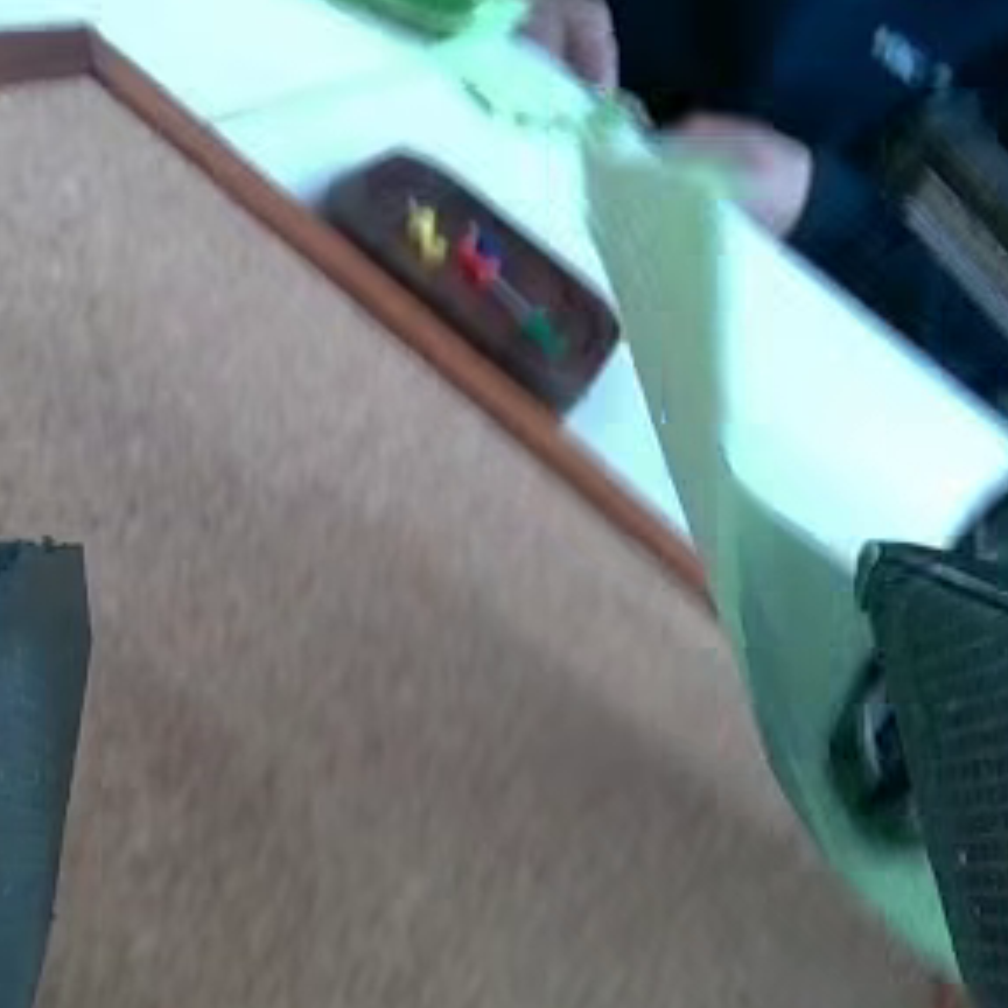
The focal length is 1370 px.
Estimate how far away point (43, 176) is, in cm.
29.9
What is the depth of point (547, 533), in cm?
30.3
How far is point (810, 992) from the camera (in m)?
0.234
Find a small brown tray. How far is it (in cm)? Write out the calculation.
Position in the image: (421, 225)
Endpoints: (357, 171), (599, 373)
Size in pixels = sqrt((599 - 357)^2 + (373 - 171)^2) = 315 px
Physical size: about 8.9 cm
Distance = focal length * physical size / size in pixels = 1370 * 8.9 / 315 = 38.7 cm
